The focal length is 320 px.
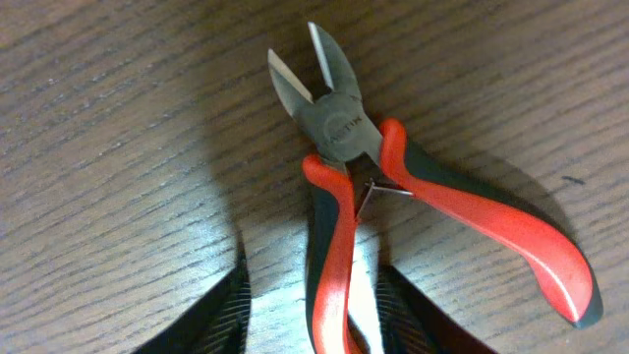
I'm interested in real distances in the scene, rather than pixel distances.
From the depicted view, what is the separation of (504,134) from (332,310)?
6.3 centimetres

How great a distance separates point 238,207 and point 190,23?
47 mm

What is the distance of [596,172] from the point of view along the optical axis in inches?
3.26

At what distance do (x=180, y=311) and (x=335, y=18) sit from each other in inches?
3.81

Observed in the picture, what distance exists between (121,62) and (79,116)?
19mm

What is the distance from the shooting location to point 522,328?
102 millimetres

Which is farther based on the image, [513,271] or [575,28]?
[513,271]

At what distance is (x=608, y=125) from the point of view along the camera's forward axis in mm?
78

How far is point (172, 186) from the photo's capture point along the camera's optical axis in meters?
0.09

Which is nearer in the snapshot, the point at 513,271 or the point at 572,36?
the point at 572,36

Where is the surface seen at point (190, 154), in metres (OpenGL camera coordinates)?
(-0.032, 0.005, -0.083)

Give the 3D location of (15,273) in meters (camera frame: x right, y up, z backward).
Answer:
(-0.091, -0.030, -0.097)

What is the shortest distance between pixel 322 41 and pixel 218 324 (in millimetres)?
63

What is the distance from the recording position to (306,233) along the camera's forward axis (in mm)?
91

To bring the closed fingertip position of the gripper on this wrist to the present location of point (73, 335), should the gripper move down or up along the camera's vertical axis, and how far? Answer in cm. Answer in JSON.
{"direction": "down", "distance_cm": 1.9}

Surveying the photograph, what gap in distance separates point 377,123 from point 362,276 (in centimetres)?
4.6

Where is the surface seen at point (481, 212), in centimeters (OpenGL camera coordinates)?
(3.9, -0.9, -7.4)

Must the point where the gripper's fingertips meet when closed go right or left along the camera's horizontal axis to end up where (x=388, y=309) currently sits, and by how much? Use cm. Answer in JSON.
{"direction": "right", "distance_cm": 2.0}

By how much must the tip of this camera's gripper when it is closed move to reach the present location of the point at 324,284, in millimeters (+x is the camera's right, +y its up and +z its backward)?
(4, 7, 12)

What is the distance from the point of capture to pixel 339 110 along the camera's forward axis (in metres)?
0.07

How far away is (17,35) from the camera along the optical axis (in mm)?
73

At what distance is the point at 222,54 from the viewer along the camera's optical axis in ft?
0.24

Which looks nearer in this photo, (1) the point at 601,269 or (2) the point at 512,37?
(2) the point at 512,37

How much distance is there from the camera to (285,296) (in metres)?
0.10

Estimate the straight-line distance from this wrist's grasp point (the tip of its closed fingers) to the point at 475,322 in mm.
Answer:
55
